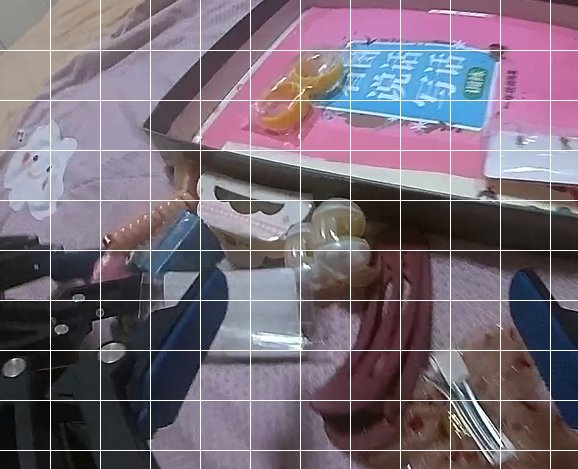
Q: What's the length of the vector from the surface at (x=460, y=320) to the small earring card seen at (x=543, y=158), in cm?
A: 9.6 cm.
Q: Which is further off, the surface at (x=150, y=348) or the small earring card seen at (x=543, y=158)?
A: The small earring card seen at (x=543, y=158).
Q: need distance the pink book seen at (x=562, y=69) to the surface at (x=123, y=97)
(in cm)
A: 38.9 cm.
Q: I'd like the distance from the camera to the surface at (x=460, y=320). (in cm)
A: 15.7 cm.
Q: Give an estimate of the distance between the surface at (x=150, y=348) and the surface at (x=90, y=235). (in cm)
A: 22.1 cm.
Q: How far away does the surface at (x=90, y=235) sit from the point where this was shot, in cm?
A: 26.9 cm.
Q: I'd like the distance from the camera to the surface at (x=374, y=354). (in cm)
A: 14.5 cm.
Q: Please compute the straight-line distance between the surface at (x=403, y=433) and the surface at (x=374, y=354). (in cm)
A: 3.5 cm.
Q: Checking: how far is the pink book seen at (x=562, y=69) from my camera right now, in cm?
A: 20.4 cm.
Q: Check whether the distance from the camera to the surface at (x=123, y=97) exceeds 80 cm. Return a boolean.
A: False
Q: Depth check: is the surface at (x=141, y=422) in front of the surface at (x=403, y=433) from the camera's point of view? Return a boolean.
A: True
